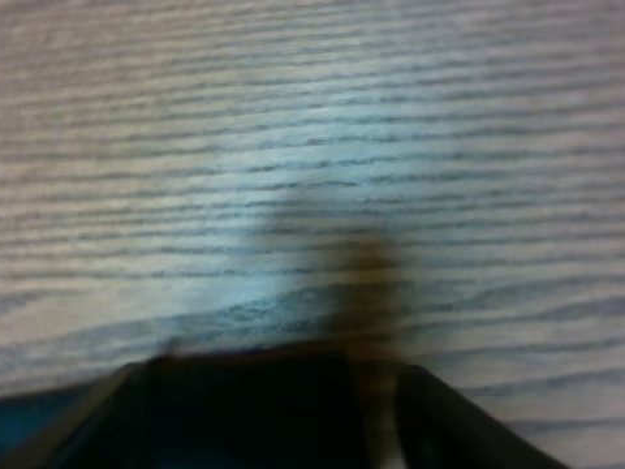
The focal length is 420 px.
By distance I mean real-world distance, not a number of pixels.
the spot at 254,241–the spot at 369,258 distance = 0.029 m.
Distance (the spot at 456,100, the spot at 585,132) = 0.031 m.
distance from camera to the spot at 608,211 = 0.106 m.
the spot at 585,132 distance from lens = 0.107 m.
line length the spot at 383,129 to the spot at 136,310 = 0.080 m.
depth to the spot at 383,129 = 0.108 m.
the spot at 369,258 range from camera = 0.107 m.
